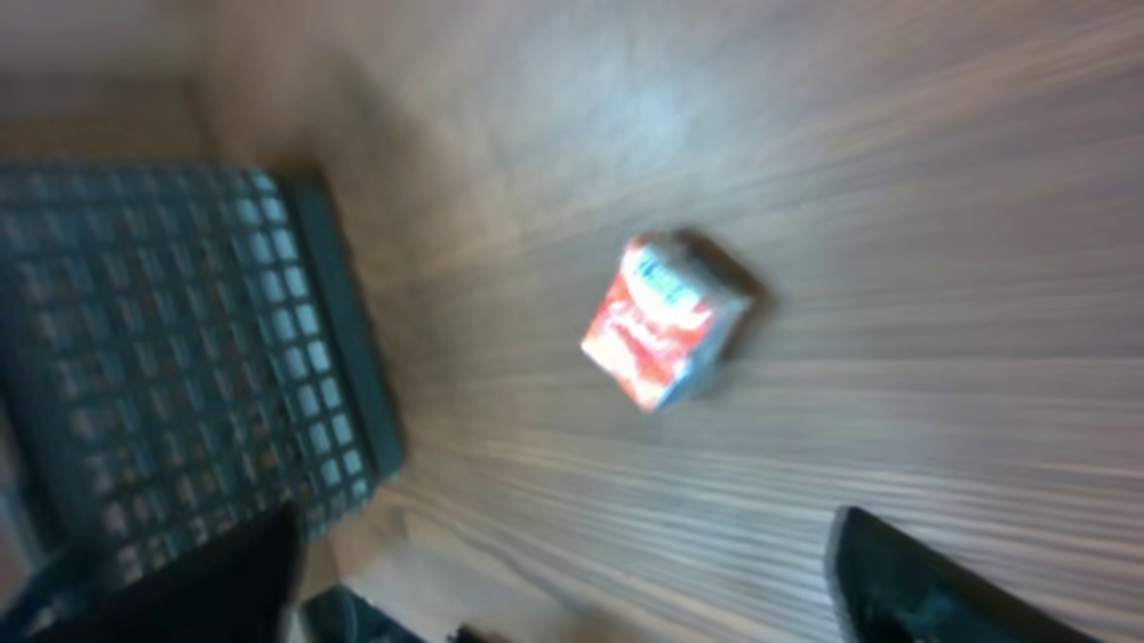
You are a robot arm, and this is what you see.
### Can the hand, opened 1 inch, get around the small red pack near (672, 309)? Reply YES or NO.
NO

